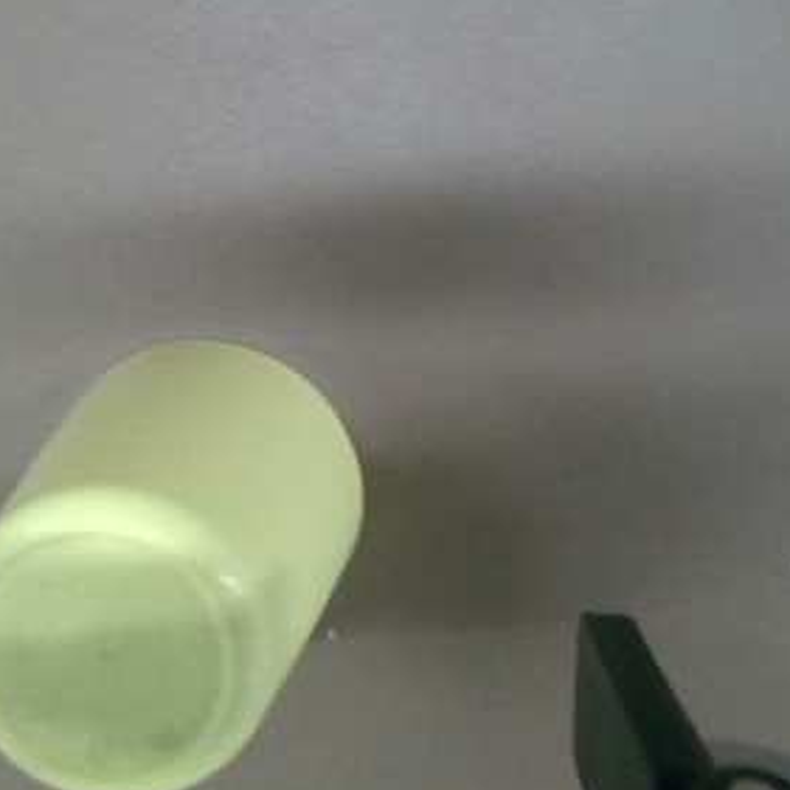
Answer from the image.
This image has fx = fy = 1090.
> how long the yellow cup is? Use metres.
0.10 m
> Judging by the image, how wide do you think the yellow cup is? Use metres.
0.06 m
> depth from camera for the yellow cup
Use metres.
0.18 m
